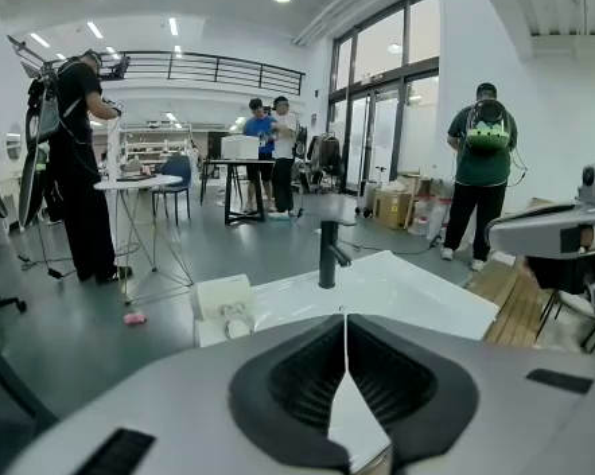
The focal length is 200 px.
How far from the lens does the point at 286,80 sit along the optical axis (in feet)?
16.592

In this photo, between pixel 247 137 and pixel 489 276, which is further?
pixel 247 137

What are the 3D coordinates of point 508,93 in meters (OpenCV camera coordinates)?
(2.277, -1.619, 1.154)

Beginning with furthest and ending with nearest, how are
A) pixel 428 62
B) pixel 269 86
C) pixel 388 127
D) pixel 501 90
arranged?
pixel 269 86 → pixel 388 127 → pixel 428 62 → pixel 501 90

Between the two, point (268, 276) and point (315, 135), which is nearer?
point (268, 276)

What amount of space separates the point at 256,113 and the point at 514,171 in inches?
130.74

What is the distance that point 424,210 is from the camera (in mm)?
2086

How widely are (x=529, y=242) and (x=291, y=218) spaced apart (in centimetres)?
257.3

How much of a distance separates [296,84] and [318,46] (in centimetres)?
128.7

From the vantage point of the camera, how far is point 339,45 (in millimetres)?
4009

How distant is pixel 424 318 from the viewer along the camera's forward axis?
0.380m

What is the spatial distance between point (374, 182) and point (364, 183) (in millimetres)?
162

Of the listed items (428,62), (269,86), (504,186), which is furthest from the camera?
(269,86)

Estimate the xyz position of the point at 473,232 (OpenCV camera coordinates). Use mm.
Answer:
(1803, -20, 1614)

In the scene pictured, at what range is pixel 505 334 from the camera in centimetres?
83.7

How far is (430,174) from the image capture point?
2411 mm

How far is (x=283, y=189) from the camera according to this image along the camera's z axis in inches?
101.78

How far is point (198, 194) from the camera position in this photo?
12.417ft

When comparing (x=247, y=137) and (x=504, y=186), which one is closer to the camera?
(x=504, y=186)

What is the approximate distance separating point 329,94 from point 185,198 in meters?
4.318

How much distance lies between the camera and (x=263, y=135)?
248.6 centimetres

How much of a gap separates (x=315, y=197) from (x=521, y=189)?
3432 millimetres

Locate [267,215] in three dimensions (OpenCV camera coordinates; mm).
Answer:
(-399, -278, 2686)
